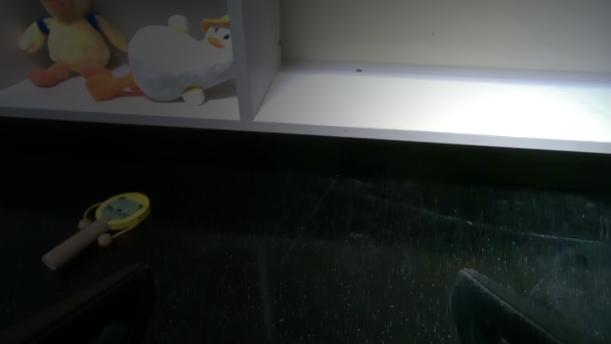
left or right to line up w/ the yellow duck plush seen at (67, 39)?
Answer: Left
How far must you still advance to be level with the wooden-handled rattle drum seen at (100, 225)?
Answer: 16.4 centimetres
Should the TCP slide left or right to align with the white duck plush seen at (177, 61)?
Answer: Left
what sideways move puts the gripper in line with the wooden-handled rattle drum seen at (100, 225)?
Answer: Left 19.9 centimetres
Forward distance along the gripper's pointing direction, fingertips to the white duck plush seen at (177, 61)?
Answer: 24.8 centimetres
